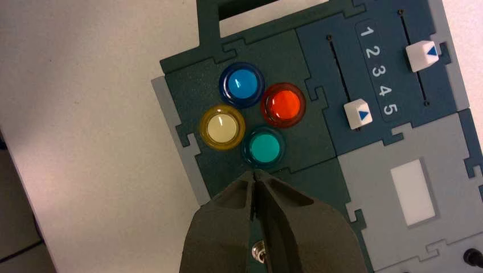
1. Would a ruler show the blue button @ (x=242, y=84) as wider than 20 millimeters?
Yes
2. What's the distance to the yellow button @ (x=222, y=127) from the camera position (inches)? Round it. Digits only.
7
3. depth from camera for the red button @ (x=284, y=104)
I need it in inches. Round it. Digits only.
7
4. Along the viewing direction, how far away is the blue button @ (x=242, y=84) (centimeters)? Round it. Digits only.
17
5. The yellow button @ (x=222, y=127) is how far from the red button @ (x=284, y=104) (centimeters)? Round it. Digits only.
5
